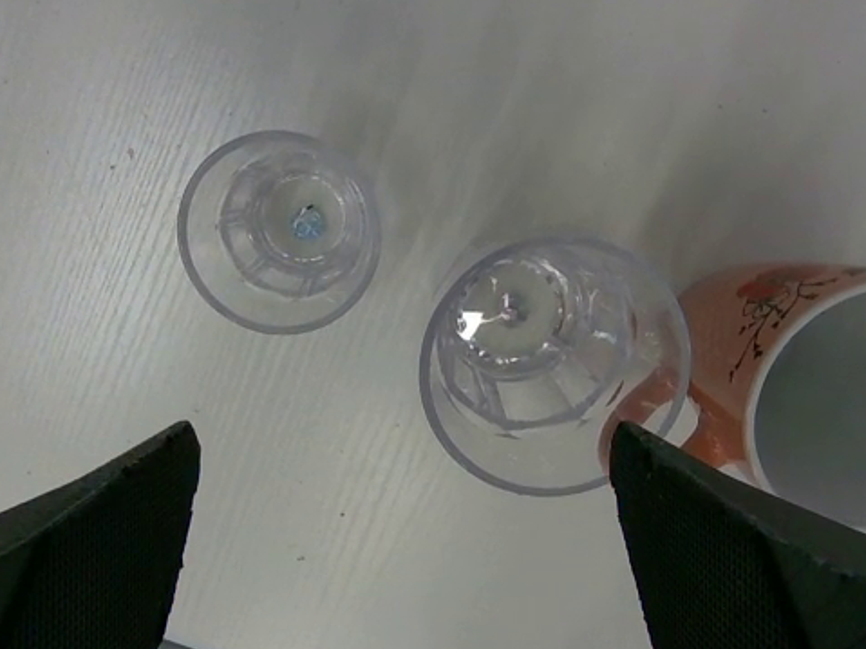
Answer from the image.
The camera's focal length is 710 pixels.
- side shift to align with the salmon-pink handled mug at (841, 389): 16.7 centimeters right
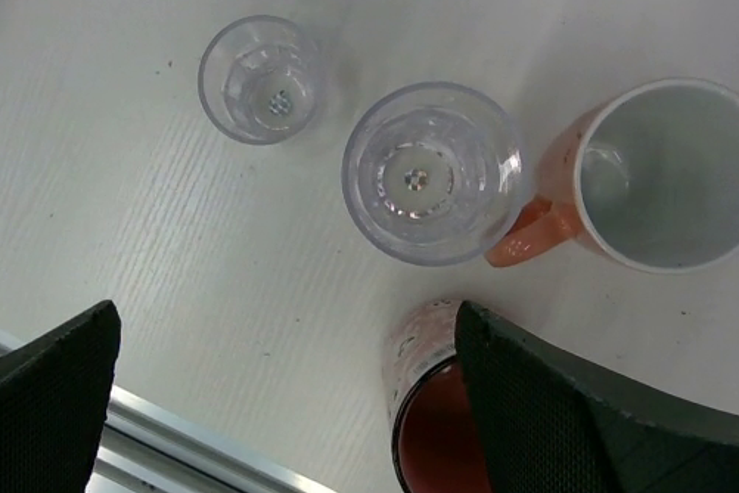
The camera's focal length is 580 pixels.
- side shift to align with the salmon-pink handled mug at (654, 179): 19.7 centimeters right
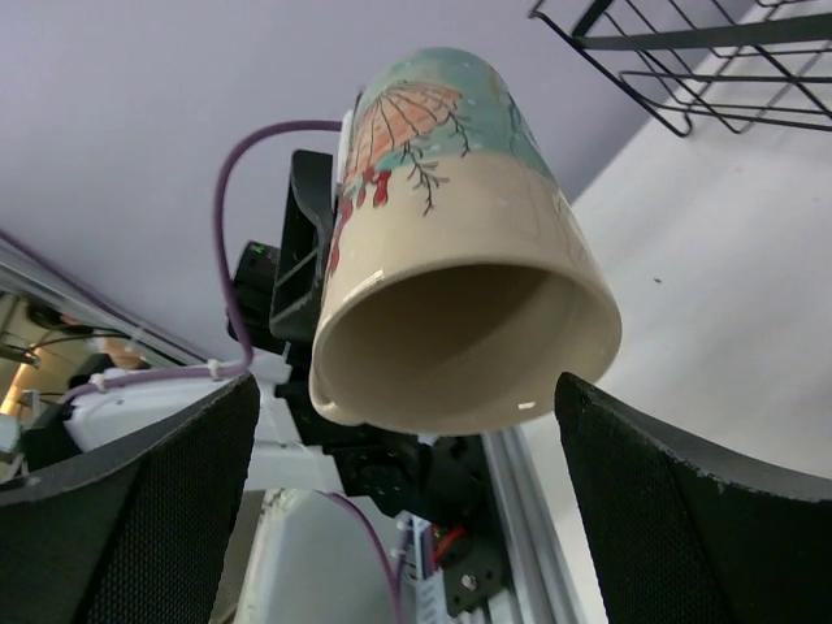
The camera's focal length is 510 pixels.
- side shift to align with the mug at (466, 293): 2.2 centimeters right
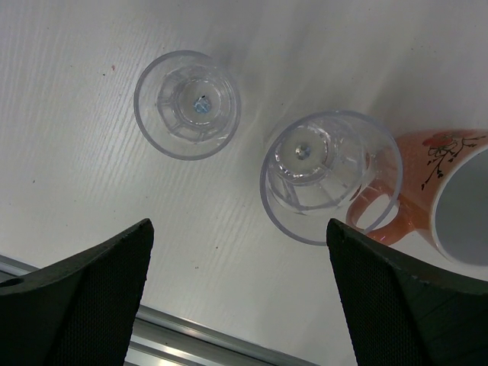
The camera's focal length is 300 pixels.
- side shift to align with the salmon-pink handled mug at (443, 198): 11.4 centimeters right
